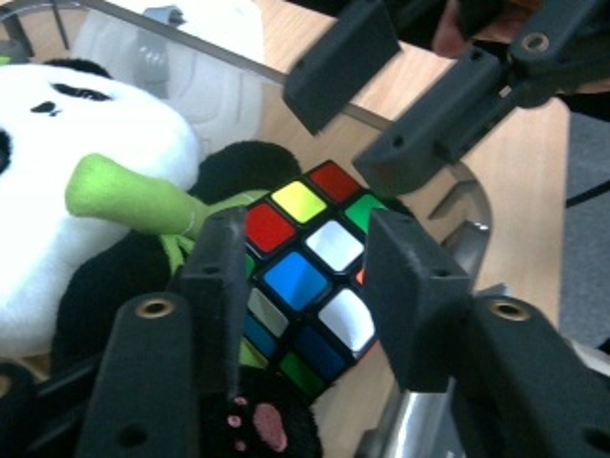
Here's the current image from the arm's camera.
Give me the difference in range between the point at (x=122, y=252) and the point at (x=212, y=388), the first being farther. Roughly 54 millimeters.
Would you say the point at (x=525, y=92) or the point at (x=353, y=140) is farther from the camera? The point at (x=353, y=140).
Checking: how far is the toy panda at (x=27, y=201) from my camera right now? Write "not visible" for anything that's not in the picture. Roughly 127 millimeters.
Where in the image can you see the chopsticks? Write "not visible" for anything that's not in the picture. not visible
